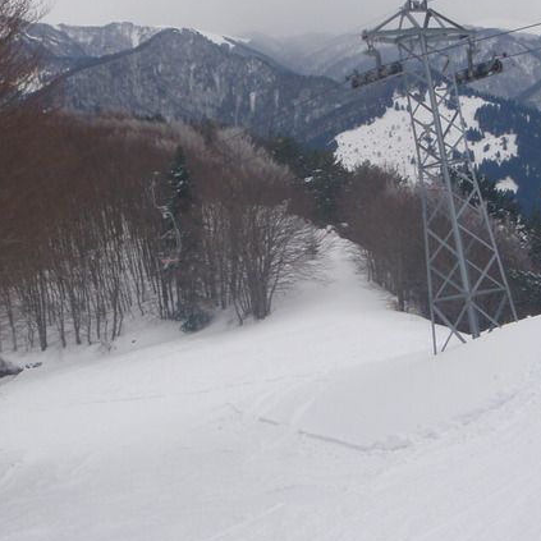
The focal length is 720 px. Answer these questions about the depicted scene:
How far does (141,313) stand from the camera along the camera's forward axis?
4548 centimetres

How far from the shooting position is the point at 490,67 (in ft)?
49.4

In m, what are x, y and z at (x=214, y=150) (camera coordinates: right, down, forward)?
(-3.98, -8.50, 50.15)

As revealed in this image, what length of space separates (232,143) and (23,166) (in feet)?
133

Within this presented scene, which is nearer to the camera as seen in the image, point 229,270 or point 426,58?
point 426,58

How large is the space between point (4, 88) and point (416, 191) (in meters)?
37.3

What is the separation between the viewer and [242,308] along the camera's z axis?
137 ft

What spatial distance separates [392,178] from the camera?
169 feet

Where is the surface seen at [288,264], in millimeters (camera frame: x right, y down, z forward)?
(1009, -377, 40780)

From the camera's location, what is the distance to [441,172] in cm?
1563

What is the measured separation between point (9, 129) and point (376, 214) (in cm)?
3323

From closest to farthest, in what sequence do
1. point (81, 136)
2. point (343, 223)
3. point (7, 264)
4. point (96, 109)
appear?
1. point (7, 264)
2. point (81, 136)
3. point (343, 223)
4. point (96, 109)

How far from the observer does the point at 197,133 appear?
61000 mm

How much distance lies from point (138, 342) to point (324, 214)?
21.1 metres

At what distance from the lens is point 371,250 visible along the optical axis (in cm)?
4171

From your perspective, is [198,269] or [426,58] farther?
[198,269]

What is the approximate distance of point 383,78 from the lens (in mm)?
15795

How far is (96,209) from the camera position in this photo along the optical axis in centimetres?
4260

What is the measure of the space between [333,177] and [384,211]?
57.5 ft

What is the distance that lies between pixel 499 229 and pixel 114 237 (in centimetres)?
2344

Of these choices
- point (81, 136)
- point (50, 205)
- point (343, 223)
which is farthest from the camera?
point (343, 223)

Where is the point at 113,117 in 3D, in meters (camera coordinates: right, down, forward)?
(-13.52, -13.20, 60.56)
